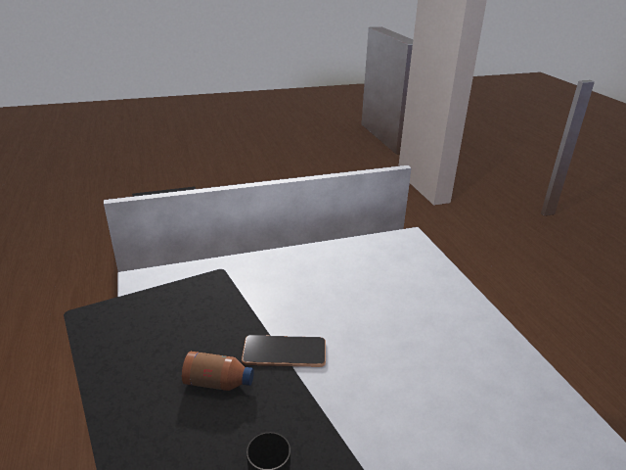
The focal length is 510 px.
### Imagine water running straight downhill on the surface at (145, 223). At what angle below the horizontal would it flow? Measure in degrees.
90

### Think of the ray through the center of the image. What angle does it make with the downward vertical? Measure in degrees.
59

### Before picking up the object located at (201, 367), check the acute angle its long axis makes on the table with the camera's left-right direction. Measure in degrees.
10

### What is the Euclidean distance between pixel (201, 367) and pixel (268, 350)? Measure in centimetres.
15

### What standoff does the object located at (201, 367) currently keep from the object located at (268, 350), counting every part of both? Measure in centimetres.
3

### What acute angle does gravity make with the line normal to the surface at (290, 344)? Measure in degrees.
0

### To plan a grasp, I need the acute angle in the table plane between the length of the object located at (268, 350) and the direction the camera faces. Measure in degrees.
90

